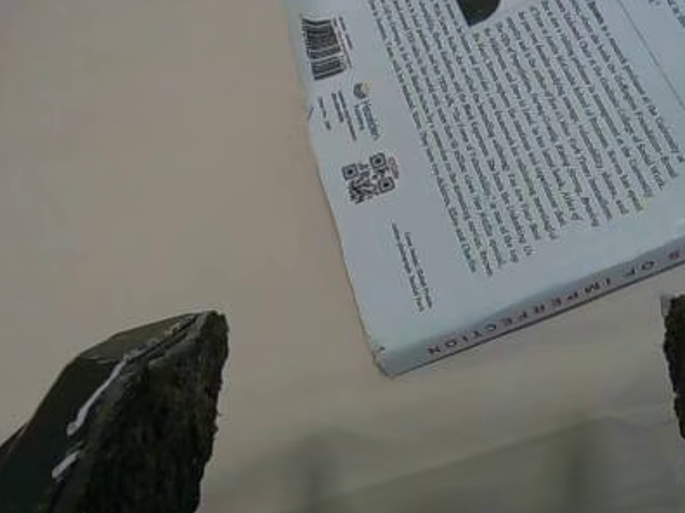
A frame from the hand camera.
Prompt: For this photo, is the spot at pixel (628, 240) or the spot at pixel (203, 451) closer to the camera?
Response: spot at pixel (203, 451)

Prompt: Need the farther of the spot at pixel (153, 300) and the spot at pixel (430, 397) from the camera.
Response: spot at pixel (153, 300)

Prompt: How far does the spot at pixel (581, 7) lie from the point of view of this shot (cm)? Roughly is fine.
Response: 21

Prompt: Of the spot at pixel (99, 241) and the spot at pixel (665, 28), is the latter farther from the camera?
Response: no

